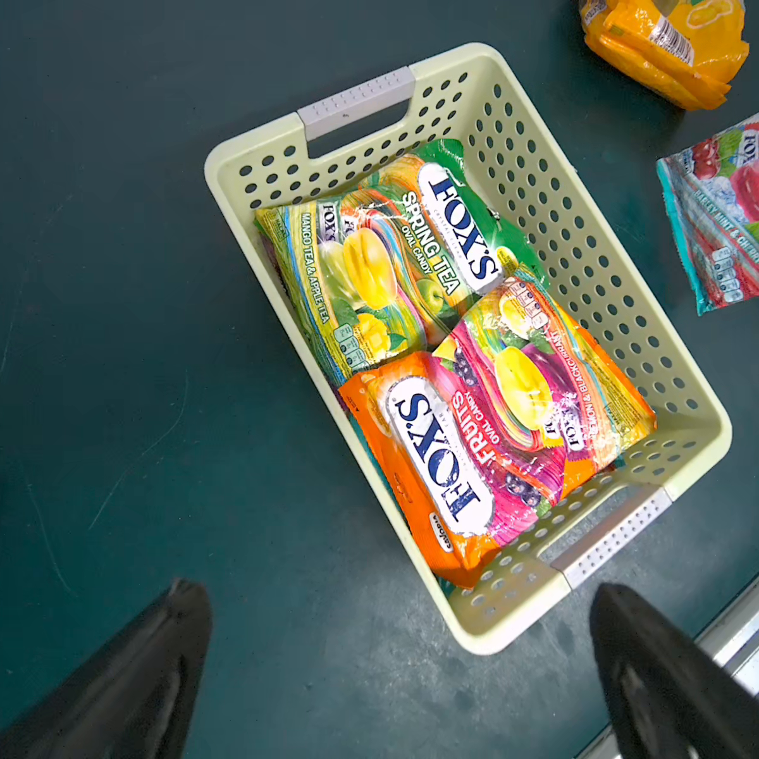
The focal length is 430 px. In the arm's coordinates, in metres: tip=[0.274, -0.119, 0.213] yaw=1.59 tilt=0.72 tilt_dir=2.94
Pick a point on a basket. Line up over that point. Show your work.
Basket: pixel (472, 104)
Spot straight below the gripper: (347, 517)
Gap right in the image ≈ 0.082 m
Gap up in the image ≈ 0.275 m
Image right, in the arm's axes = (cos(yaw), sin(yaw)) = (cos(1.59), sin(1.59)) = (-0.019, 1.000)
Image up, in the arm's axes = (-sin(yaw), cos(yaw)) = (-1.000, -0.019)
Move = gap right · image right + gap up · image up = 0.082 · (-0.019, 1.000) + 0.275 · (-1.000, -0.019) = (-0.277, 0.077) m
Target = tip + move = (0.274, -0.119) + (-0.277, 0.077) = (-0.003, -0.042) m
Length of the move = √((-0.277)² + 0.077²) = 0.288 m
Already lined up (within 0.02 m)? 0.288 ≥ 0.02, so no
